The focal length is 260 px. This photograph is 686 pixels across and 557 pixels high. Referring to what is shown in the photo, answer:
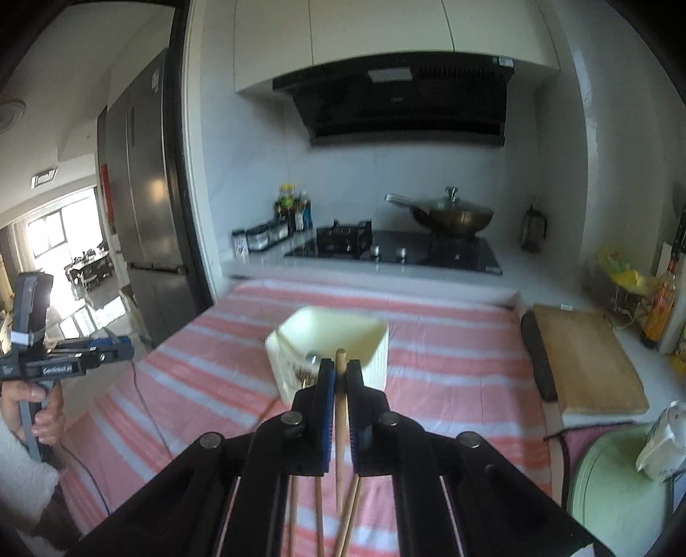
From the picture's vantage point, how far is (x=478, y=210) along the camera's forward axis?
30.24 inches

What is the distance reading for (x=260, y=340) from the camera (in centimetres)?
59.2

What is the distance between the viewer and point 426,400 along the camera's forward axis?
39.8 cm

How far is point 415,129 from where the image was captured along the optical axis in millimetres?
907

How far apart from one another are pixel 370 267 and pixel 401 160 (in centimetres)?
64.3

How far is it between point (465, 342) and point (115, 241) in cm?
292.8

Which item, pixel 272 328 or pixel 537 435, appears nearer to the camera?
pixel 537 435

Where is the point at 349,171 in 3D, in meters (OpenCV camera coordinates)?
(0.052, -0.615, 1.195)

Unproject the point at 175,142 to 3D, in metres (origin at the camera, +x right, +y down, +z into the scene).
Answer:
(-0.612, -0.575, 0.720)

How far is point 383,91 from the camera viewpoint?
80.3 cm

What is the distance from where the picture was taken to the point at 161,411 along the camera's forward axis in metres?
0.390

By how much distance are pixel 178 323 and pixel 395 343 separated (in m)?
1.207

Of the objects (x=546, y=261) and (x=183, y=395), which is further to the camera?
(x=546, y=261)

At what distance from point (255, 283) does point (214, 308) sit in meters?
0.172

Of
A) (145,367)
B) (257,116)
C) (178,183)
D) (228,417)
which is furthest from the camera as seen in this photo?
(257,116)

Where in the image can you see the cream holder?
(330,347)

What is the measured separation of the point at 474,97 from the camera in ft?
2.252

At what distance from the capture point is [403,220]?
3.948ft
